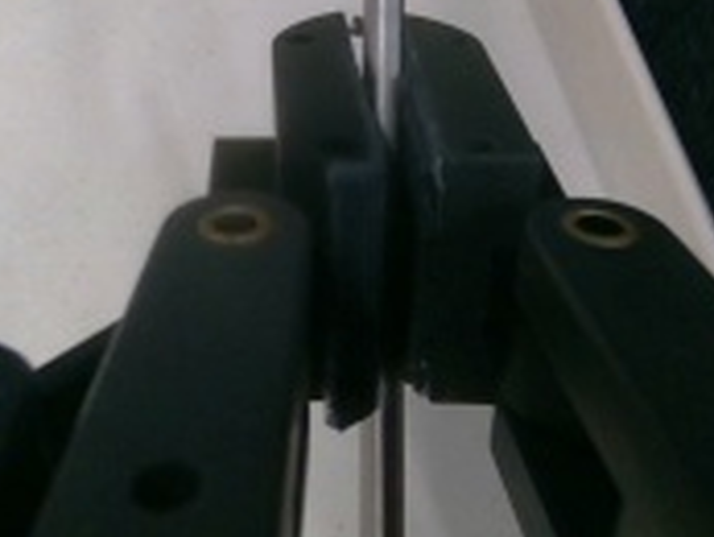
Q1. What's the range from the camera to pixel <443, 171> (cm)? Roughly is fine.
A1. 8 centimeters

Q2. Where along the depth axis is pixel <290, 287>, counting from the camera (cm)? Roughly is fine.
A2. 7 centimeters

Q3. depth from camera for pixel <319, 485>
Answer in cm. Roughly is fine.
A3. 14 centimeters

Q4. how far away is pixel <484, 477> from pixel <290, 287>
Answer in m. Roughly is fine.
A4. 0.08 meters

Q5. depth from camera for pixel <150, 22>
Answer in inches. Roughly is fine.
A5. 6 inches

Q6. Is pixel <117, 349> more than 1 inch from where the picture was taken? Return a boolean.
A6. True

